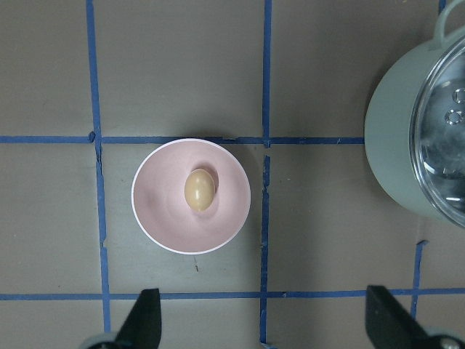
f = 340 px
Q: What's the along-axis gap between the gripper tips and the egg? Report lengths in millimeters.
A: 296
Q: What's the sideways correction so the jaws line up with the egg? Report lengths in millimeters. Use signs: + is left.
A: +62
Q: To get the tool pointing straight at the lid near [438, 116], which way do I go and by how much? Report lengths in millimeters. Positive means left and down.
A: (-254, -103)
Q: how far forward must the claw go to be level with the lid near [438, 116]
Report lengths in millimeters.
A: 298
